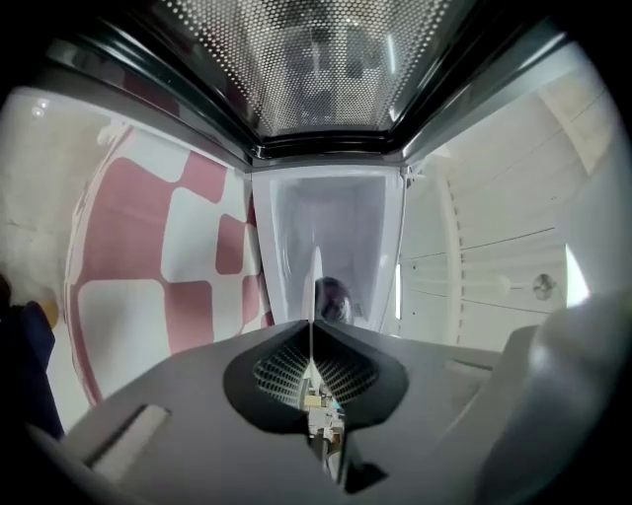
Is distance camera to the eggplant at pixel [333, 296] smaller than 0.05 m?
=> no
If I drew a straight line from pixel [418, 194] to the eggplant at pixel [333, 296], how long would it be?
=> 3.436 m
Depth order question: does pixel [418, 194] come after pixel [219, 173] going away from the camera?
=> yes
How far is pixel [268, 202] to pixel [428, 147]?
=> 0.221 m
